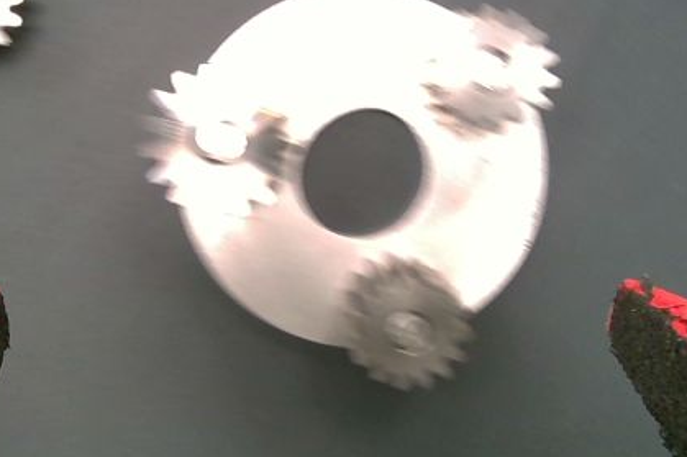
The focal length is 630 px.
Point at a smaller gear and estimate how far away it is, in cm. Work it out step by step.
Pixel: (407, 323)
Opposite edges: (409, 262), (409, 387)
Apparent size = 387 - 262 = 125 px
Real size: about 4.5 cm
Distance = focal length * real size / apparent size = 630 * 4.5 / 125 = 22.7 cm
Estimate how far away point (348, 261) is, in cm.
24.9
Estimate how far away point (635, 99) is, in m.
0.25
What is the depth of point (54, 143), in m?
0.25
